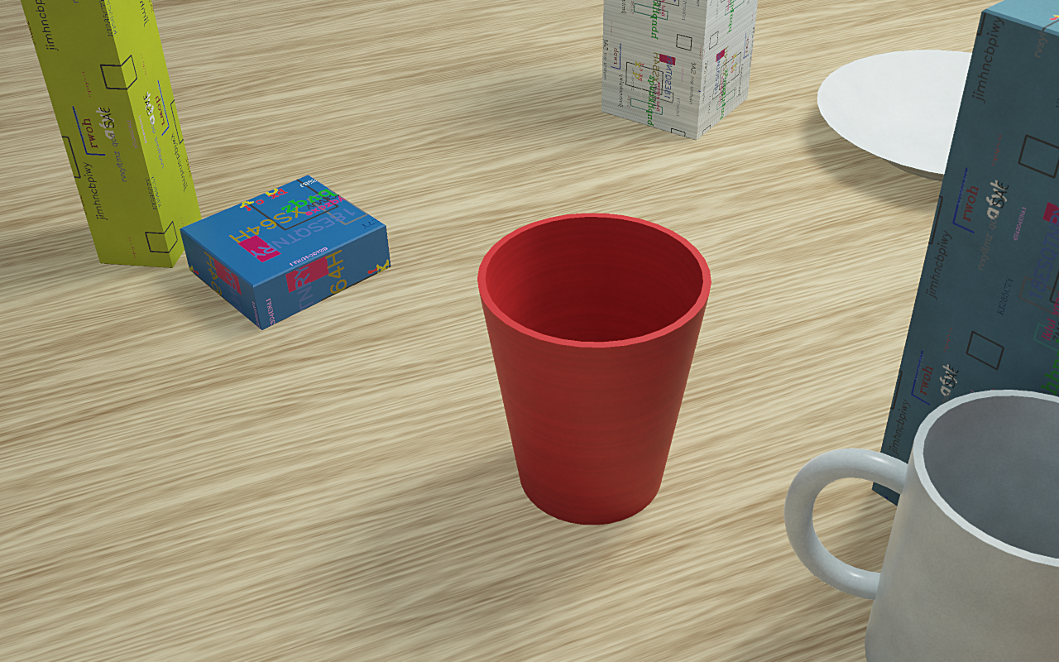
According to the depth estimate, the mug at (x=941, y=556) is 14in from the camera.
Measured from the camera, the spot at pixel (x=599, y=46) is 33in away.
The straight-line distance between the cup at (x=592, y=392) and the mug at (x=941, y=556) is 5in.
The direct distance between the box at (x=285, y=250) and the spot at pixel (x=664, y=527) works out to 10in.
